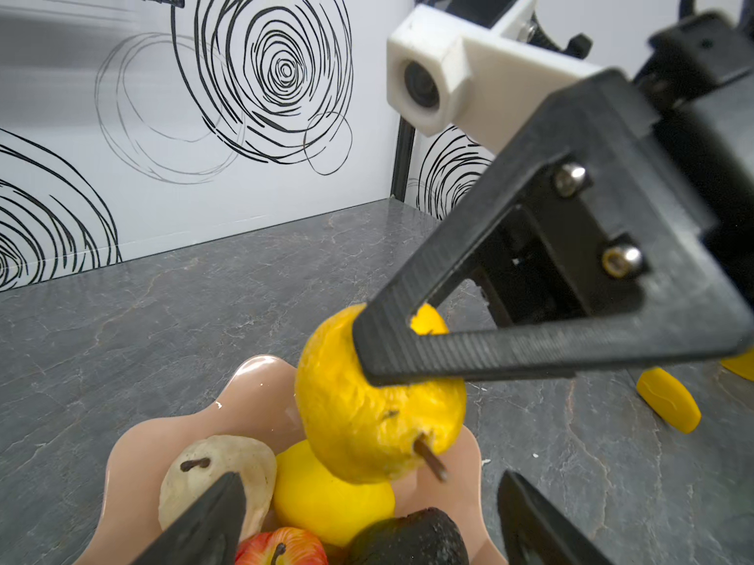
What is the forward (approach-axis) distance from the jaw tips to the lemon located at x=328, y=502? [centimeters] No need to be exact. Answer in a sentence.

Looking down the gripper's axis, the fingertips are behind the lemon located at x=328, y=502 by 7 centimeters.

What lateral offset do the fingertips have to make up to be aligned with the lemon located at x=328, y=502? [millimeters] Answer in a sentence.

The left/right gap between the gripper fingers and the lemon located at x=328, y=502 measures 26 millimeters left.

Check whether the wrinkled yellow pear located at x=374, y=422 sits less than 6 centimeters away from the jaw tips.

yes

